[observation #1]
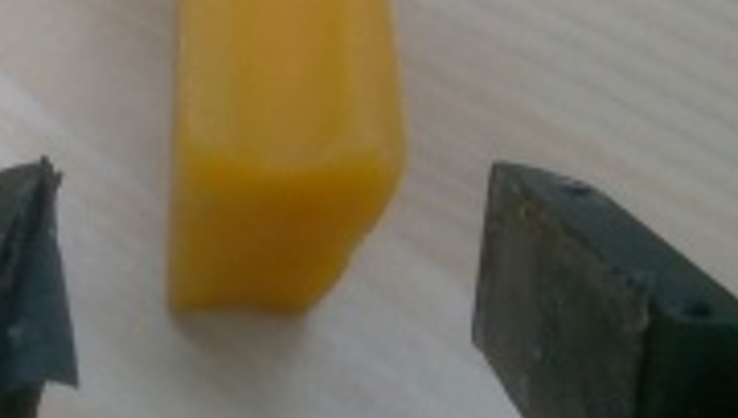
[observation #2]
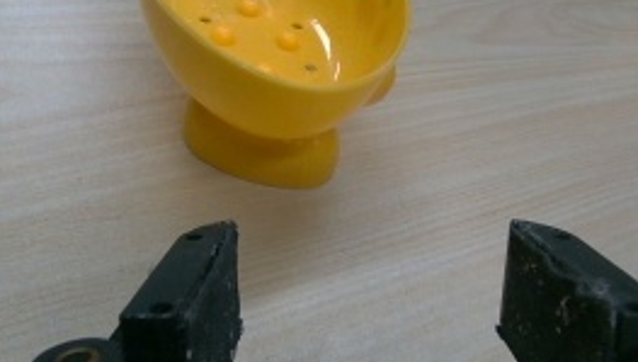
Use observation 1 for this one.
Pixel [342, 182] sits 11.3 cm from the camera.
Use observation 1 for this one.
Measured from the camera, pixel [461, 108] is 19.9 cm away.
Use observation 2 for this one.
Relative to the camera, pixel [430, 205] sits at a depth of 17.7 cm.
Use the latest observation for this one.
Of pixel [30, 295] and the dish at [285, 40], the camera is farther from the dish at [285, 40].
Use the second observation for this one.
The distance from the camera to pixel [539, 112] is 23.1 cm.
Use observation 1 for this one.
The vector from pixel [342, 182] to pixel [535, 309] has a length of 2.9 cm.
